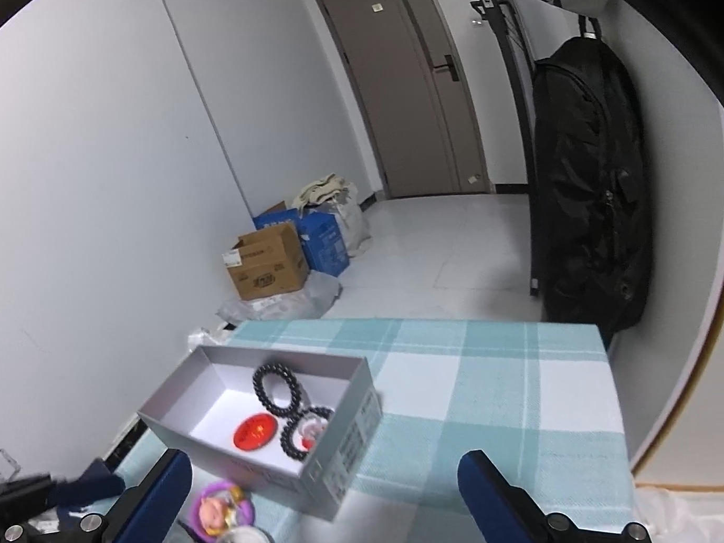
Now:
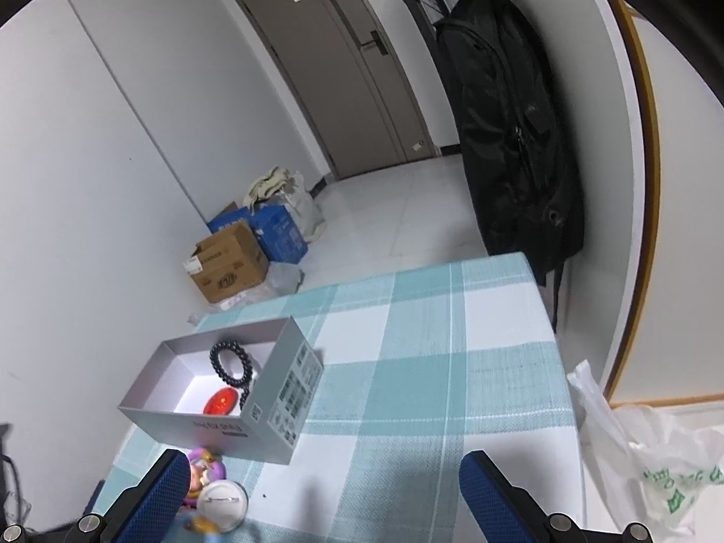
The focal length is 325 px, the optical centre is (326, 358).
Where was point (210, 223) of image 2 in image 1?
[256, 219]
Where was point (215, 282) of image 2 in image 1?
[252, 280]
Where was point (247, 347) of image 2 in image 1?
[299, 376]
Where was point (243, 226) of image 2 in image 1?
[290, 228]
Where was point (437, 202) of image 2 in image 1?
[486, 241]
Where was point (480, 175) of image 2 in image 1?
[558, 230]
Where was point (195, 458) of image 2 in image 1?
[221, 489]
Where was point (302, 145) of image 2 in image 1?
[359, 157]
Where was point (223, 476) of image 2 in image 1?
[252, 519]
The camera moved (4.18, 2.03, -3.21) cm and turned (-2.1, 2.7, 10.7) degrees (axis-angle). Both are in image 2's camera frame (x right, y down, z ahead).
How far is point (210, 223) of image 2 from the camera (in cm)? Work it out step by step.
Same point in image 1: (256, 219)
Lens distortion: too large to triangulate
Depth by eye ≈ 132.6 cm
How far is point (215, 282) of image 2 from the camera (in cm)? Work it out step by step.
Same point in image 1: (252, 280)
Lens distortion: small
Without the rotation = (252, 280) rotated by (2.1, -2.7, -10.7) degrees = (220, 283)
Disparity in x = 220 - 215 = 5 px, too small to triangulate
Depth by eye ≈ 118.3 cm
